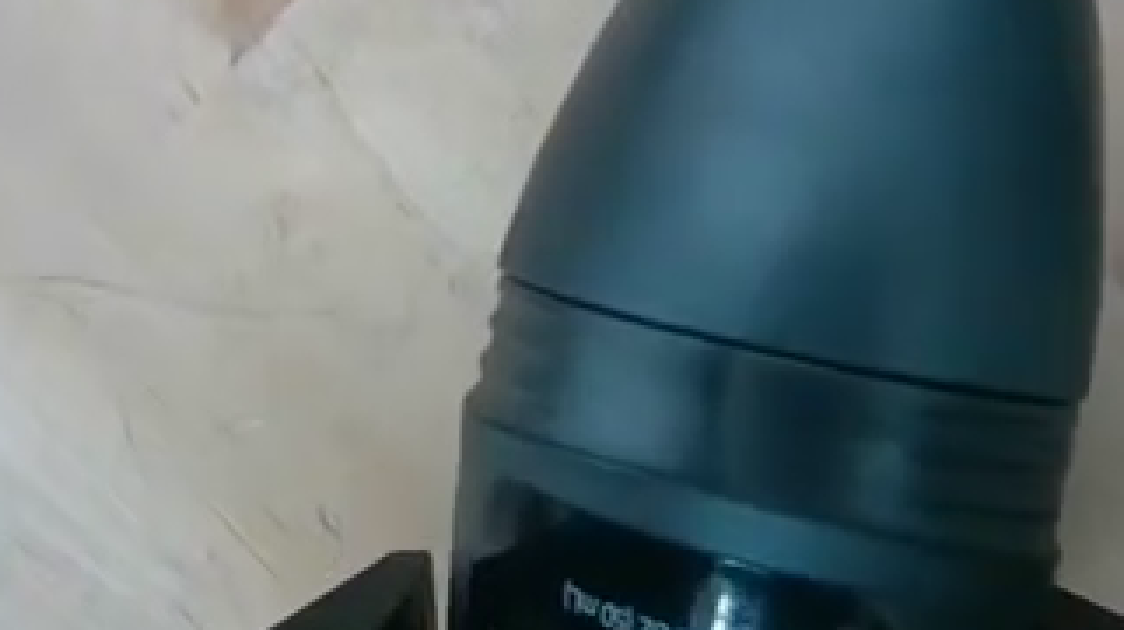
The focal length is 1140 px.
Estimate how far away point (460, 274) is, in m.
0.113
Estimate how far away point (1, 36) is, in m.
0.118
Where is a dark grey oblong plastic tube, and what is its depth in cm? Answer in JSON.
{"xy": [782, 383], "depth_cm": 7.3}
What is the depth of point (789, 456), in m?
0.073
